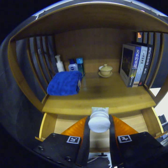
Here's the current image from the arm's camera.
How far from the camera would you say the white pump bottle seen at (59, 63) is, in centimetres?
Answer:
It's 47.5 centimetres away.
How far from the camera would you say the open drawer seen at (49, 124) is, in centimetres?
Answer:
It's 29.7 centimetres away.
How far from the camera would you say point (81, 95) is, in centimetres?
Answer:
It's 37.0 centimetres away.
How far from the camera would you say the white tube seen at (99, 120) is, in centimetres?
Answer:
It's 11.3 centimetres away.
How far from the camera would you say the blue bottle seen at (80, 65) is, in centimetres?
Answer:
It's 47.2 centimetres away.
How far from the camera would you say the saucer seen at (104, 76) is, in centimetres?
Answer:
It's 48.4 centimetres away.
